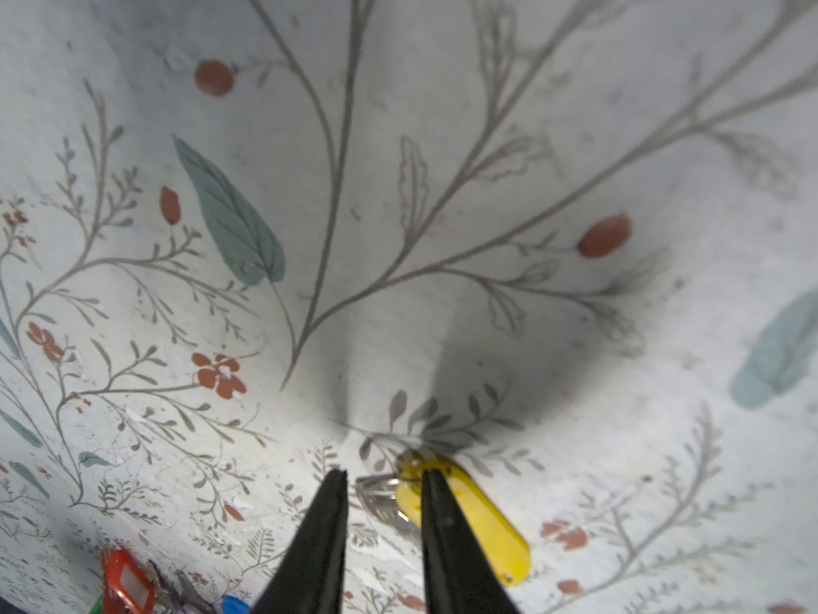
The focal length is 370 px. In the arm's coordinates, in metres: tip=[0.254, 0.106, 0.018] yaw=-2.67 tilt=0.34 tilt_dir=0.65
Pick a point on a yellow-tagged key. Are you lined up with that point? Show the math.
Yellow-tagged key: at (507, 551)
Spot straight below the gripper: (392, 455)
Offset right in the picture: about 0.034 m
Offset up in the picture: about -0.025 m
Picture right, in the arm's axes = (cos(yaw), sin(yaw)) = (cos(-2.67), sin(-2.67)) = (-0.891, -0.454)
Picture up, in the arm's axes = (-sin(yaw), cos(yaw)) = (0.454, -0.891)
Move = offset right * picture right + offset up * picture up = 0.034 * (-0.891, -0.454) + (-0.025) * (0.454, -0.891) = (-0.042, 0.007) m
Target = tip + move = (0.254, 0.106) + (-0.042, 0.007) = (0.212, 0.113) m
Length of the move = sqrt((-0.042)^2 + 0.007^2) = 0.043 m
Lined up (within 0.02 m)? 0.043 >= 0.02, so no
